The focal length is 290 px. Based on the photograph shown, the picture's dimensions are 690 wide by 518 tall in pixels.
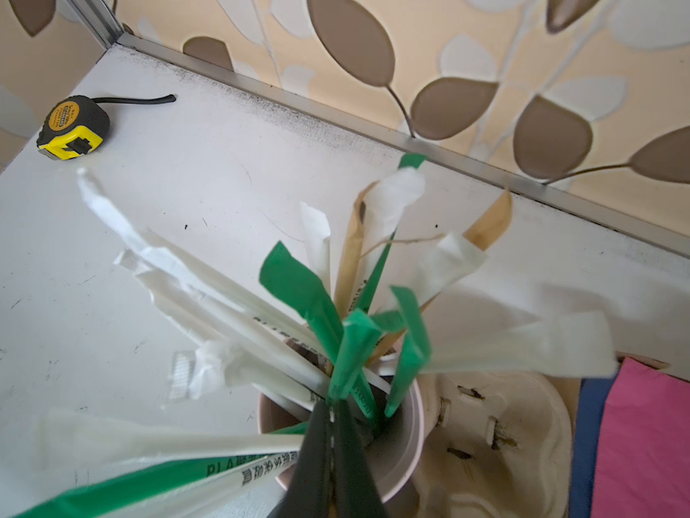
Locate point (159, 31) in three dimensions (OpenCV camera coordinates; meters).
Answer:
(-0.268, -0.305, 0.395)

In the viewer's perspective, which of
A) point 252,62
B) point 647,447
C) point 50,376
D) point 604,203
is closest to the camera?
point 647,447

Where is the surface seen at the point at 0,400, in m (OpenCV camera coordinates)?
(-0.353, 0.135, 0.277)

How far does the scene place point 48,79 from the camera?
16.61 inches

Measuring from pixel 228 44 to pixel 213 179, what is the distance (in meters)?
0.166

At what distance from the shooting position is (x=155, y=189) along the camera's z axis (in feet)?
1.141

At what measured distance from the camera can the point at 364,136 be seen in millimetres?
363

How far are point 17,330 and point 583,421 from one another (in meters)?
0.537

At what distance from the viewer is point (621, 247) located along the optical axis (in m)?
0.312

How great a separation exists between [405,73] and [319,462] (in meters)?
0.327

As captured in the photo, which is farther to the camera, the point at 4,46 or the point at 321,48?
the point at 4,46

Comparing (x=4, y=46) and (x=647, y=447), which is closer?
(x=647, y=447)

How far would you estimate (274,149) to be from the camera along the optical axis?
0.362 m

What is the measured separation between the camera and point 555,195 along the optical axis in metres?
0.335

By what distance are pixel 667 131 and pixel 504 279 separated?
165 millimetres

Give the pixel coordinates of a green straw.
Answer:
[351,350]

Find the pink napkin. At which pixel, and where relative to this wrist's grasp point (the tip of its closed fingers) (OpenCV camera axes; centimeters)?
(669, 448), offset (22.0, 6.9, 11.2)

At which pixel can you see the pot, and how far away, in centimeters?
[406, 458], 16.1 centimeters

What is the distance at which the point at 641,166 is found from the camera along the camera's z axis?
0.936 ft

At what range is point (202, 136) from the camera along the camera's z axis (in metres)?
0.372
